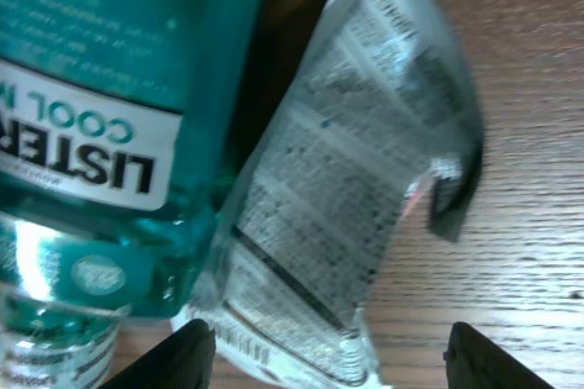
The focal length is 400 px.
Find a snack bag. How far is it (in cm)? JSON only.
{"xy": [371, 142], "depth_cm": 9.1}
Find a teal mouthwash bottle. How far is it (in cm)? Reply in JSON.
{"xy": [90, 59], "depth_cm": 7.7}
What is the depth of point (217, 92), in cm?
8.9
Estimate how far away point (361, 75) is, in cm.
8.9
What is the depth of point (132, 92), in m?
0.08
